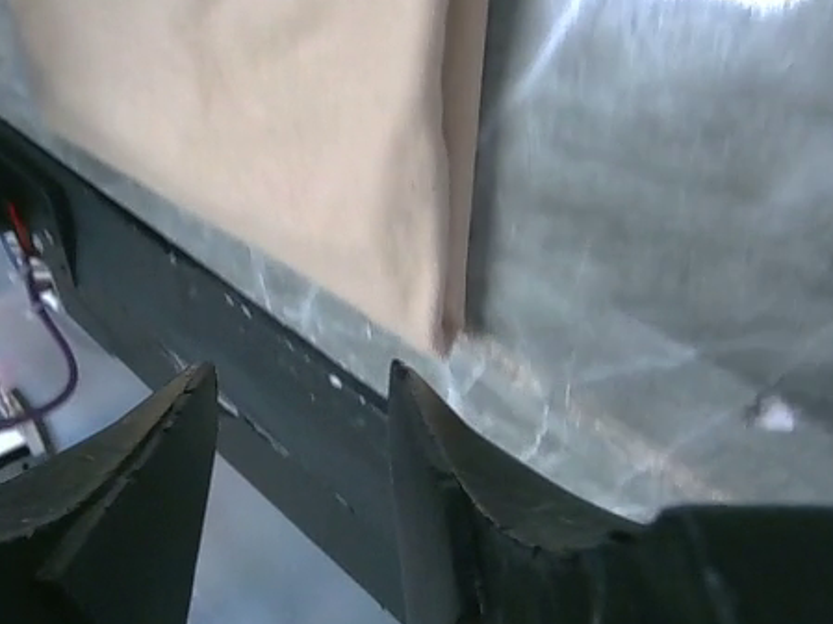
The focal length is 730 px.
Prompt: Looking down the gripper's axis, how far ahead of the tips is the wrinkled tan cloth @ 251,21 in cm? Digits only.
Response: 9.6

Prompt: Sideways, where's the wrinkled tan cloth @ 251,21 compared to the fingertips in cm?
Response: 1.5 left

